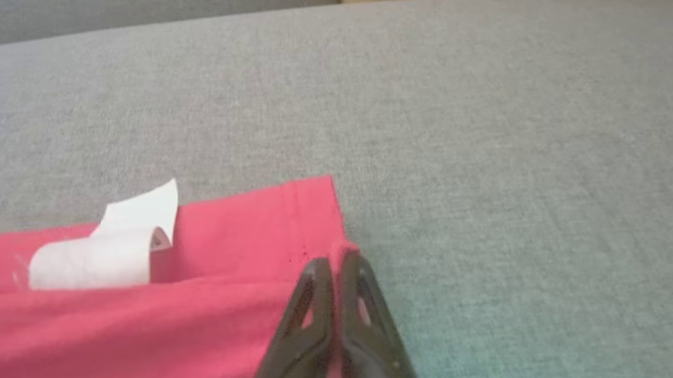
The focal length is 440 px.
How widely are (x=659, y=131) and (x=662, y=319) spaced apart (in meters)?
0.094

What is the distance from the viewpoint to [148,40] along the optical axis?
0.843 feet

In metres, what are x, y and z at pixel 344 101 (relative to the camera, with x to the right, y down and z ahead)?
(0.003, -0.039, 0.206)

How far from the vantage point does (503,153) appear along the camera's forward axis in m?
0.184

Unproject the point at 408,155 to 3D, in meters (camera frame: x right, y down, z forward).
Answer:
(0.029, -0.013, 0.183)

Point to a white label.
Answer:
(115, 249)

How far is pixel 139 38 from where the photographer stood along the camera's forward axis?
26.1cm

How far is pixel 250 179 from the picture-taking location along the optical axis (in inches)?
6.85

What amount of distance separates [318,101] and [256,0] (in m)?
0.251

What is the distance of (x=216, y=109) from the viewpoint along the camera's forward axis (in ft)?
0.669

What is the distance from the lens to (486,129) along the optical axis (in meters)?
0.193

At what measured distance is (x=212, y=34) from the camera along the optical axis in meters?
0.258

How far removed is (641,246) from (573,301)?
0.037 meters

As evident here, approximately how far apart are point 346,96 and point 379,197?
0.062 m

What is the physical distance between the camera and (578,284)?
5.76 inches

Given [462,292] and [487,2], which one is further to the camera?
[487,2]

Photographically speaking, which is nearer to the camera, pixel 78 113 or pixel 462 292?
pixel 462 292

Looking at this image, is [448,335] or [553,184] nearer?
[448,335]
